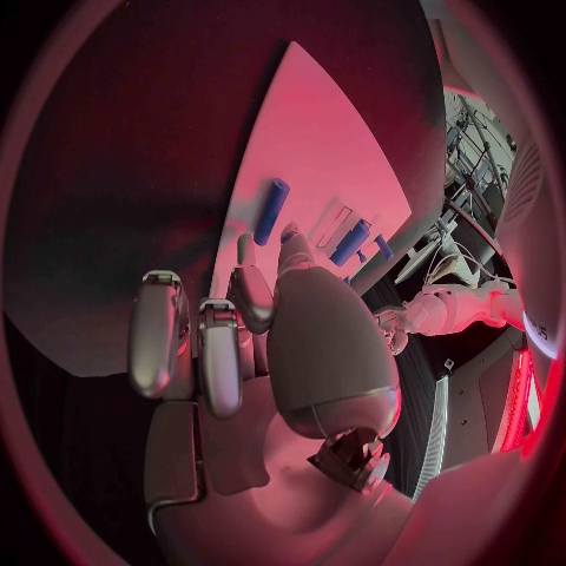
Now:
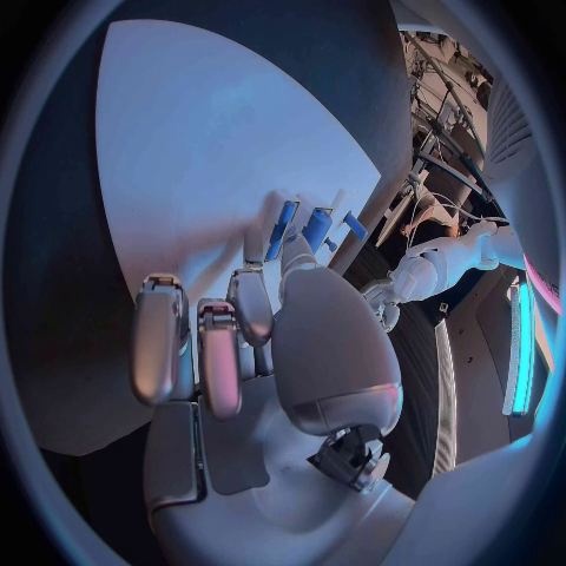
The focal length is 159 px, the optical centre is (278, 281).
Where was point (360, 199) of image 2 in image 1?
[390, 228]
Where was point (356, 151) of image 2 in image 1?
[395, 186]
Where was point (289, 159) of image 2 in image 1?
[351, 177]
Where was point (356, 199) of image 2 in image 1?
[387, 227]
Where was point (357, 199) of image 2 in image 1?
[388, 227]
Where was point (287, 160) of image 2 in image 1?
[349, 178]
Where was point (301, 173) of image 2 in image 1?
[355, 190]
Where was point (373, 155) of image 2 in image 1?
[407, 192]
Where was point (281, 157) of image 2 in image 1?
[346, 174]
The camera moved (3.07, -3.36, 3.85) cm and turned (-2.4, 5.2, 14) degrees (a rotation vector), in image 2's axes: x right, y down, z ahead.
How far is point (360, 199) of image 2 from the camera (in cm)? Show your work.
Match in image 1: (390, 228)
Lens distortion: too large to triangulate
Estimated depth ≈ 25.5 cm
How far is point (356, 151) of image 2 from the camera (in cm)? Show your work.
Match in image 1: (395, 186)
Lens distortion: too large to triangulate
Estimated depth ≈ 15.4 cm
